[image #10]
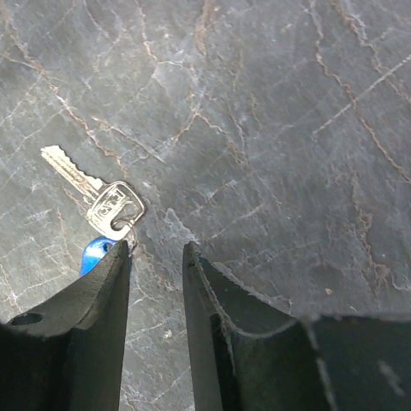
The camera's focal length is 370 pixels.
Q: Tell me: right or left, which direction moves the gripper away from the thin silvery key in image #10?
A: right
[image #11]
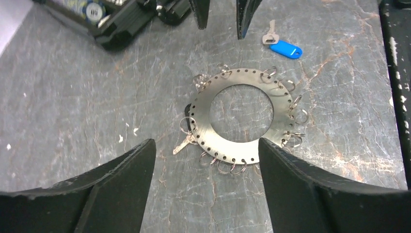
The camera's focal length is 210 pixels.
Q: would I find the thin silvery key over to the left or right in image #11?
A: right
